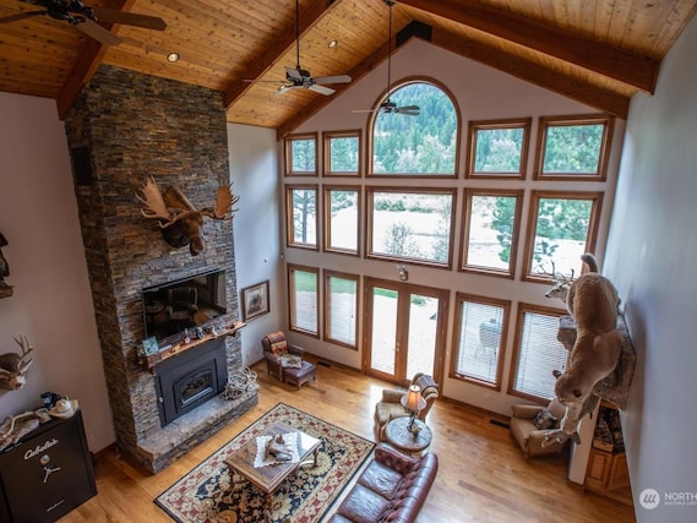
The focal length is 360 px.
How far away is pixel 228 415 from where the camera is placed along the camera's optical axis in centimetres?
661

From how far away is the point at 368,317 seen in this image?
8024 millimetres

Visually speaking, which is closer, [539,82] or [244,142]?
[539,82]

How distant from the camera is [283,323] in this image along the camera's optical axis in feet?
30.7

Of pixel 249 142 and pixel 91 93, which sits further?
pixel 249 142

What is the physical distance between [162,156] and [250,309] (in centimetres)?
388

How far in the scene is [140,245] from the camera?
17.6 ft

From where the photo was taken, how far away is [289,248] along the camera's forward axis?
880 cm

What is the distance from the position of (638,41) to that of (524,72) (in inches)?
95.0

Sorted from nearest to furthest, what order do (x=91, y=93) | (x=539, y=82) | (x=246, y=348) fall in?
(x=91, y=93) → (x=539, y=82) → (x=246, y=348)

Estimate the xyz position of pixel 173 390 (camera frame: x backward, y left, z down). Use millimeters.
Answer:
(-6108, 2941, 2160)

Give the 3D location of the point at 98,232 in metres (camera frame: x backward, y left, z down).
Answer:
(-5.03, 3.46, -0.41)

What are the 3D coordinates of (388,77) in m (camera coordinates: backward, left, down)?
(-6.79, -0.75, -3.43)

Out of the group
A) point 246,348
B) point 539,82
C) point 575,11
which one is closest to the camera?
point 575,11

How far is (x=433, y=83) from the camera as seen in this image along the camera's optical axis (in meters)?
6.46

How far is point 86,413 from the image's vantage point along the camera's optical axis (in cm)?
563

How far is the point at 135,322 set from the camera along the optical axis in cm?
545

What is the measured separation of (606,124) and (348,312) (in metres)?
5.77

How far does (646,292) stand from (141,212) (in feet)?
19.1

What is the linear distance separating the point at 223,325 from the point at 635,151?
667 centimetres

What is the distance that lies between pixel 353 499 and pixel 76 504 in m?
3.87

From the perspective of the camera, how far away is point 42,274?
4.96 meters

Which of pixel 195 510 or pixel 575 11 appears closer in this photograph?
pixel 575 11
